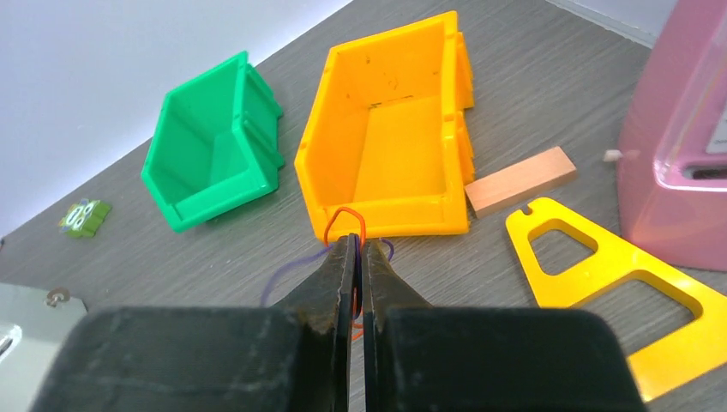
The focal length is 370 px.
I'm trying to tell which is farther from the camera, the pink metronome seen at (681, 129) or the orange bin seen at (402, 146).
the orange bin
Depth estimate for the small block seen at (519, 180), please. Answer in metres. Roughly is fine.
0.27 metres
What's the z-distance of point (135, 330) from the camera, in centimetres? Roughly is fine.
3 centimetres
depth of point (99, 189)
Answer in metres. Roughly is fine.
0.57 metres
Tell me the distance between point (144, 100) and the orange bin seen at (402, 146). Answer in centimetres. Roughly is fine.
45 centimetres
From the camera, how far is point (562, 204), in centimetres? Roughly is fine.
26 centimetres
